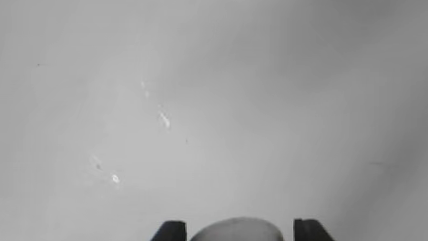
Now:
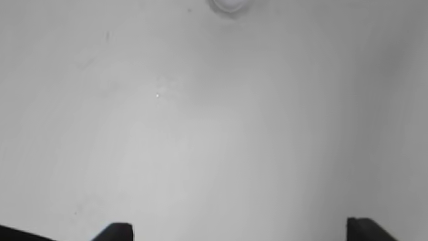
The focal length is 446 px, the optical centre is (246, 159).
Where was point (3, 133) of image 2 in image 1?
out of view
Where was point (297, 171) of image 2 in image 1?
out of view
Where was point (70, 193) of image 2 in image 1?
out of view
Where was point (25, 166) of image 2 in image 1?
out of view
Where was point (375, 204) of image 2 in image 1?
out of view
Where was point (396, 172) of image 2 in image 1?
out of view
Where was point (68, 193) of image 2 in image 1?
out of view
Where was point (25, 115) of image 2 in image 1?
out of view
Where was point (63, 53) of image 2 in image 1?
out of view
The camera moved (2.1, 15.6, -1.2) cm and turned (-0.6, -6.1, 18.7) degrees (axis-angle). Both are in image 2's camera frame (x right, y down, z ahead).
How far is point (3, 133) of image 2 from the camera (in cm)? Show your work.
Match in image 1: out of view, so can't triangulate
Depth by eye ~ 28.9 cm
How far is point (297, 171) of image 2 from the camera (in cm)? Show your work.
Match in image 1: out of view, so can't triangulate
Depth by eye ~ 29.8 cm
